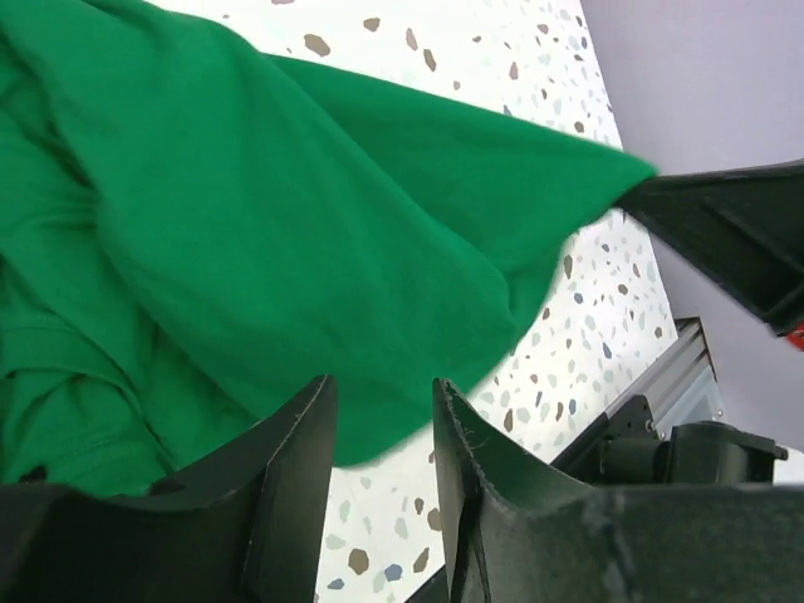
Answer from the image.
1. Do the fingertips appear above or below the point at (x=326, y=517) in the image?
Above.
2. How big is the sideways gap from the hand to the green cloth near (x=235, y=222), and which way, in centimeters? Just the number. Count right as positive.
-7.1
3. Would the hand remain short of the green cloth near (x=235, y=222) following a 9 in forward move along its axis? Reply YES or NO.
NO.
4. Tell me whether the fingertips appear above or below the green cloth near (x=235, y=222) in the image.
Below.
